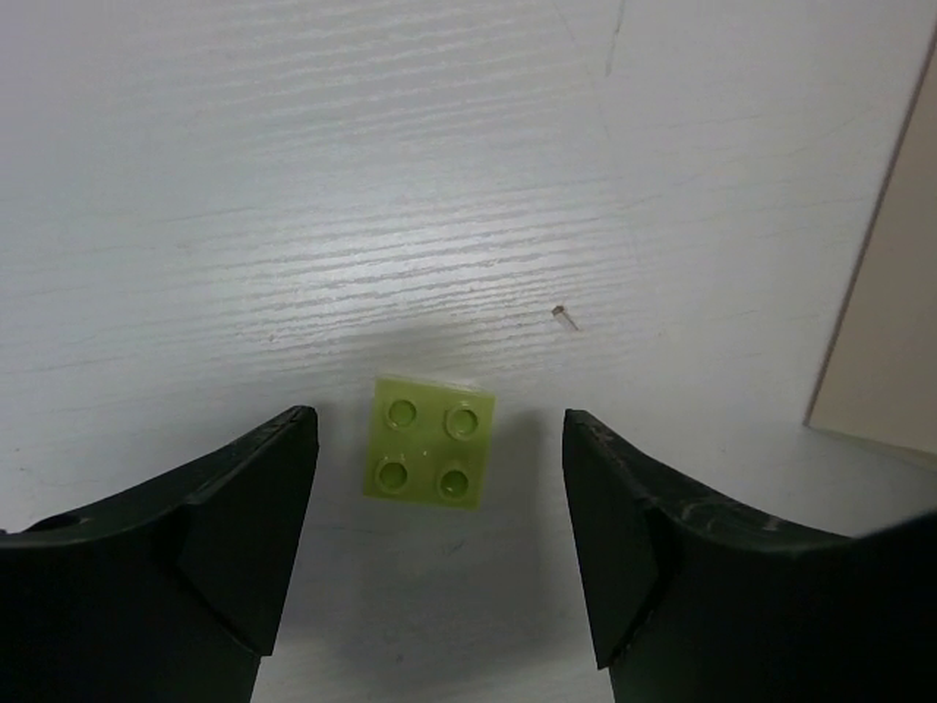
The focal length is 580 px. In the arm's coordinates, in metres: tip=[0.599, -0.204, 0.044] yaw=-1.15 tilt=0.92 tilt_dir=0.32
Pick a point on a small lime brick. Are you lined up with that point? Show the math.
Small lime brick: at (431, 431)
Going straight down, the gripper lands at: (436, 421)
Gap right in the picture ≈ -0.001 m
Gap up in the picture ≈ -0.002 m
Picture right, in the arm's axes = (cos(yaw), sin(yaw)) = (cos(-1.15), sin(-1.15)) = (0.408, -0.913)
Picture up, in the arm's axes = (-sin(yaw), cos(yaw)) = (0.913, 0.408)
Move = gap right × picture right + gap up × picture up = -0.001 × (0.408, -0.913) + (-0.002) × (0.913, 0.408) = (-0.002, 0.000) m
Target = tip + move = (0.599, -0.204) + (-0.002, 0.000) = (0.597, -0.204) m
Distance to move = √((-0.002)² + 0.000²) = 0.002 m
Lined up (within 0.02 m)? 0.002 < 0.02, so yes
